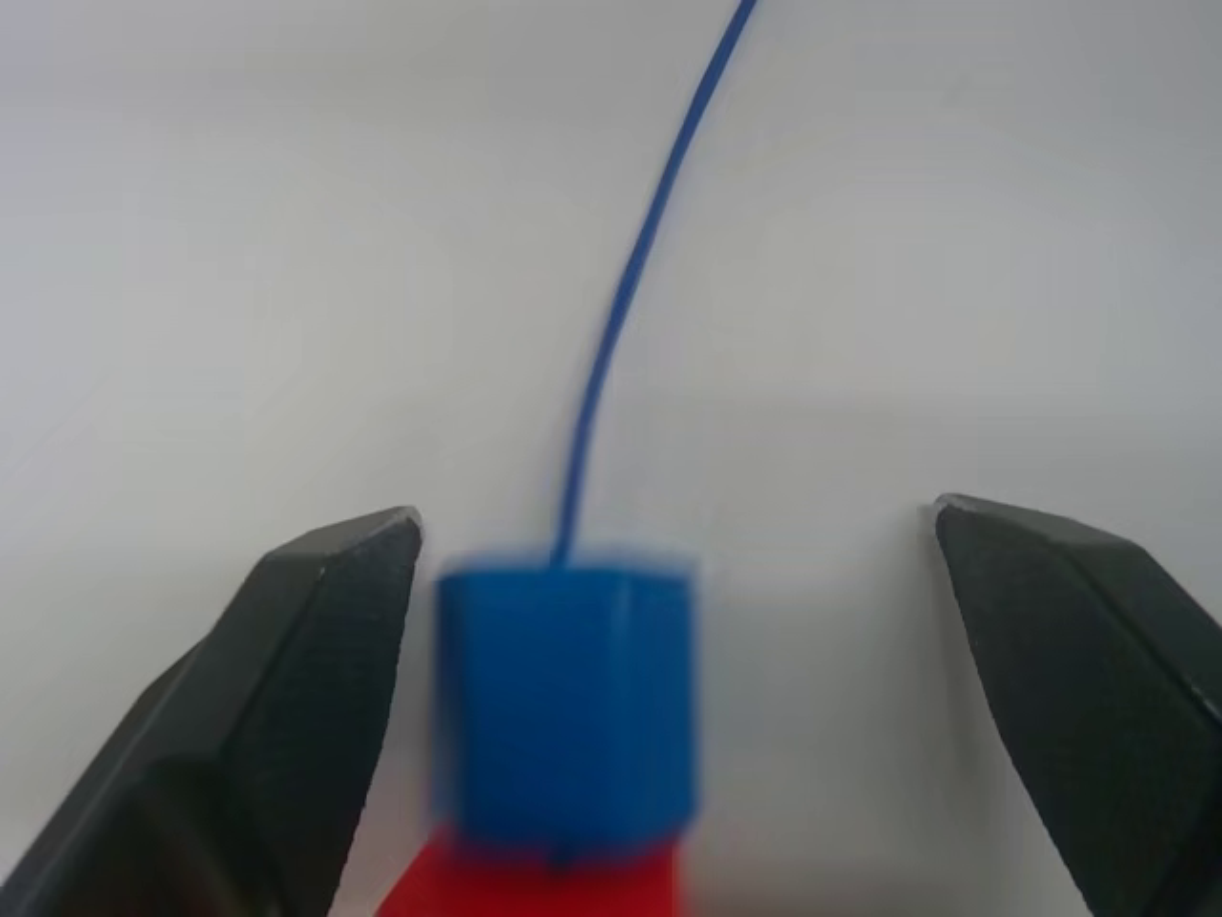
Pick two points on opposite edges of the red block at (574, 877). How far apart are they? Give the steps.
Actual span ≈ 3.0 cm
Edges: (401, 877), (674, 877)
Span in the image = 674 - 401 = 273 px
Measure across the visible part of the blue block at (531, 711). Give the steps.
Actual span ≈ 3.0 cm
Edges: (440, 711), (695, 711)
Span in the image = 695 - 440 = 255 px
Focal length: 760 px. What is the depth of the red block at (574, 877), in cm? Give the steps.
Distance = focal length · actual span / span in the image = 760 · 3.0 / 273 = 8.4 cm
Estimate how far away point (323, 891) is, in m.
0.07
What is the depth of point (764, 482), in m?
0.10
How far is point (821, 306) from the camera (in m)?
0.11
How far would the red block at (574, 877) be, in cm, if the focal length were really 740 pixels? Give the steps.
Distance = focal length · actual span / span in the image = 740 · 3.0 / 273 = 8.1 cm
